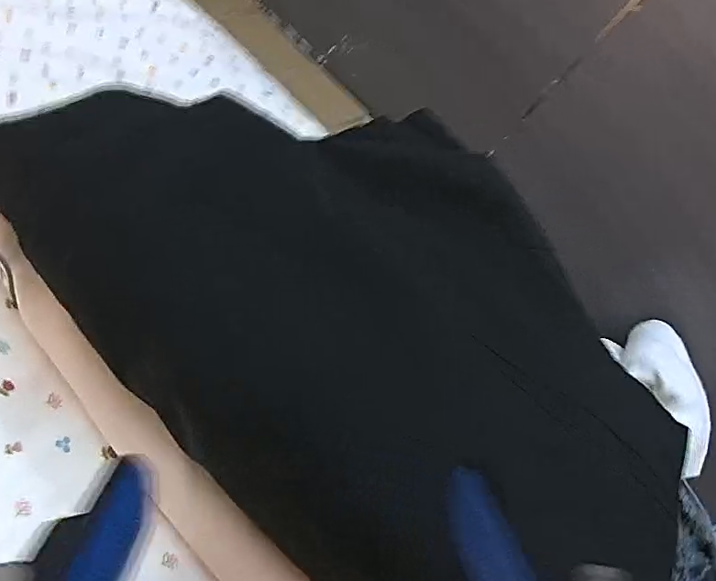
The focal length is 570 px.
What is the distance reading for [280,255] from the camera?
0.240m

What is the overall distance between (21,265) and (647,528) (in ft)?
1.167

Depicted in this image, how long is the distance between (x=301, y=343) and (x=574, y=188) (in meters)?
1.070

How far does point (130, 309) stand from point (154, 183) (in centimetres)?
5.8

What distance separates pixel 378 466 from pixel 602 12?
109.8cm

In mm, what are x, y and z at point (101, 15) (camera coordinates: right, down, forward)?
(-211, -239, 408)

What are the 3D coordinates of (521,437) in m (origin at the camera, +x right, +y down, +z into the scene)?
(0.079, 0.069, 0.257)

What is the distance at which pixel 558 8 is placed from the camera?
101.1cm

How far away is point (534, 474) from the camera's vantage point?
248mm

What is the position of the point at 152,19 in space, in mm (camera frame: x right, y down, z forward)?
(-174, -243, 439)

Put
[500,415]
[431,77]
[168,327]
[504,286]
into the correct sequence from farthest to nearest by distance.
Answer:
[431,77]
[504,286]
[500,415]
[168,327]

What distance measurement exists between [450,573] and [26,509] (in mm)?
178

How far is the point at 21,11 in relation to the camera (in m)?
0.361

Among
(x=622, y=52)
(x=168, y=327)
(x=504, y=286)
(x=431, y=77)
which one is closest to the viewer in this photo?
(x=168, y=327)

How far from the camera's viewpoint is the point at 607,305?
46.65 inches

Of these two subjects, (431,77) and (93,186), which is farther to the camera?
(431,77)

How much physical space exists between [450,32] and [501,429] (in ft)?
3.663

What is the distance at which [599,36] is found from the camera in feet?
3.249

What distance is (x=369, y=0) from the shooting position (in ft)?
4.039

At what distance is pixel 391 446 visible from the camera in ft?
0.703

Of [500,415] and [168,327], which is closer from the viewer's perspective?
[168,327]

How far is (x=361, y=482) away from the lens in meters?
0.200

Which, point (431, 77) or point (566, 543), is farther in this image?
point (431, 77)
